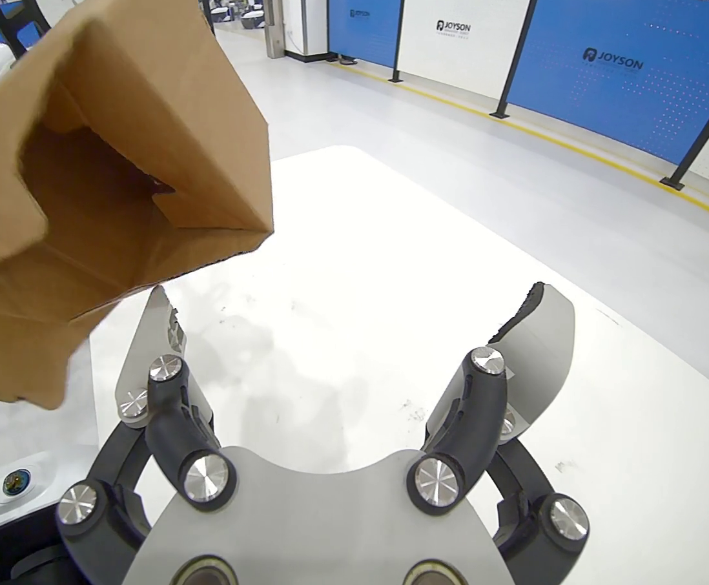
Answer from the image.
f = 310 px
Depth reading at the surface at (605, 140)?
2.27 metres.
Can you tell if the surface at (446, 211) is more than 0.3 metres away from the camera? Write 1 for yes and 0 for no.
1
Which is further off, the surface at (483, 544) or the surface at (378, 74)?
The surface at (378, 74).
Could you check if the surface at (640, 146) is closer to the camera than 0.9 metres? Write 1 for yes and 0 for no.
0
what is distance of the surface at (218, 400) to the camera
0.32 metres.
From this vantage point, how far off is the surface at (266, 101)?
2.82 metres.
